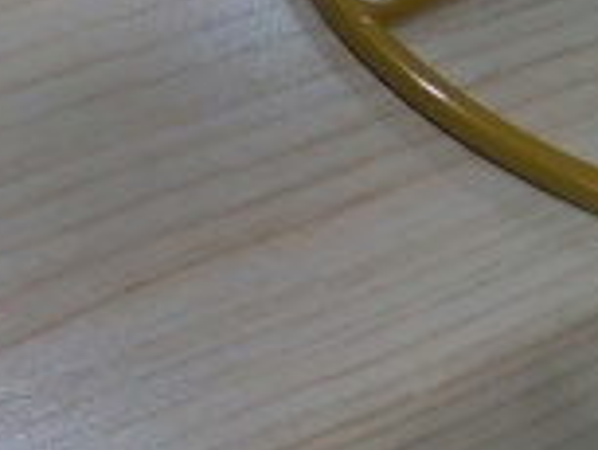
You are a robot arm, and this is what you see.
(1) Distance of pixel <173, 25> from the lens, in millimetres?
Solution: 134 millimetres
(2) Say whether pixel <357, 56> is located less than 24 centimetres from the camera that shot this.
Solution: Yes
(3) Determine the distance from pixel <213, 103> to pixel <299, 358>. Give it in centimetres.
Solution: 4.1 centimetres
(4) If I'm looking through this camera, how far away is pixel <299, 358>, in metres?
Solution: 0.111 metres
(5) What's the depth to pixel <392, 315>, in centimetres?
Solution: 11.6 centimetres
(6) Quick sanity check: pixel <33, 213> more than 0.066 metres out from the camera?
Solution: Yes
